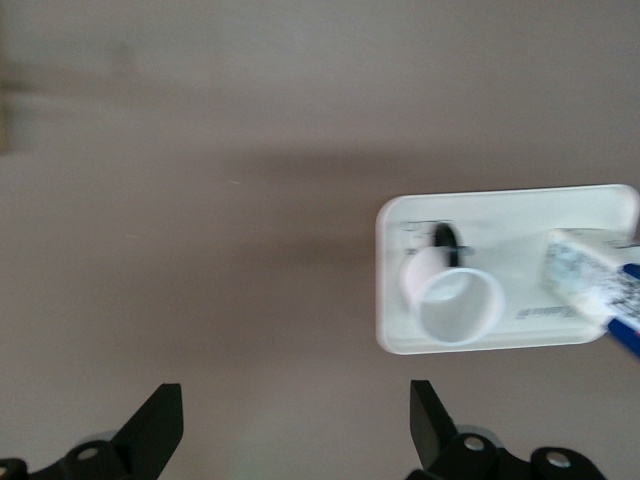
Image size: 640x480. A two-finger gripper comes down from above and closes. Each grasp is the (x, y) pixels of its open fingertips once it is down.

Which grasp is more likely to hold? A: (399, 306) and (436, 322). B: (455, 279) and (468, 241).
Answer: B

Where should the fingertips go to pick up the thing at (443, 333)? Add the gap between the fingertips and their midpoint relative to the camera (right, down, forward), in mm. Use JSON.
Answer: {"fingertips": [[403, 328], [434, 299]], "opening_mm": 50, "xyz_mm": [110, 81, 446]}

